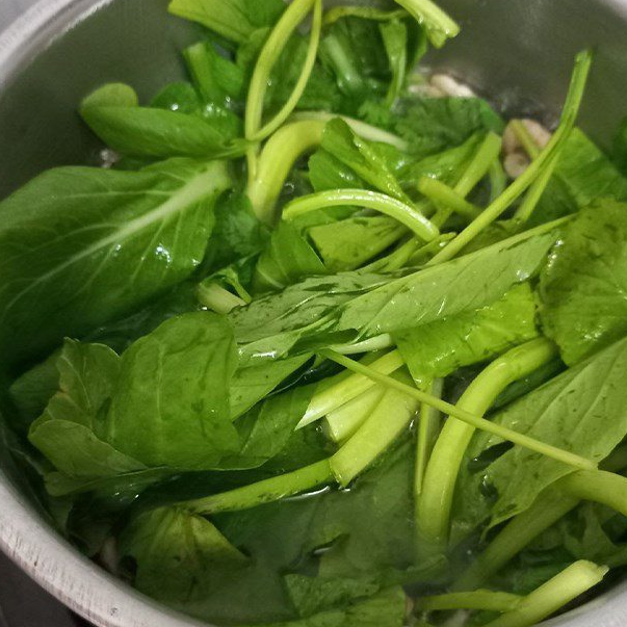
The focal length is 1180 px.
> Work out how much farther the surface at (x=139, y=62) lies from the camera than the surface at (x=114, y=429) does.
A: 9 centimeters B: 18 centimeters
A
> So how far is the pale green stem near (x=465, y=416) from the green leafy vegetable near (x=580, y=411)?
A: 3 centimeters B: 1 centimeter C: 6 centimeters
A
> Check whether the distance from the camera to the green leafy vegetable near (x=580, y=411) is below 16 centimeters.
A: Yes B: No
B
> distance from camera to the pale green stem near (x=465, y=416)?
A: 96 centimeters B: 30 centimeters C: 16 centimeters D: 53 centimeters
B
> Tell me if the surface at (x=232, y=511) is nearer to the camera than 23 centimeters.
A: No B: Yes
A
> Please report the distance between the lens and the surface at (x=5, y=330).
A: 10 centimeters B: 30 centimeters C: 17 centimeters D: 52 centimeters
B
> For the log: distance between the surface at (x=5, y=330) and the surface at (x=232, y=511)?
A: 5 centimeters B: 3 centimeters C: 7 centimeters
C
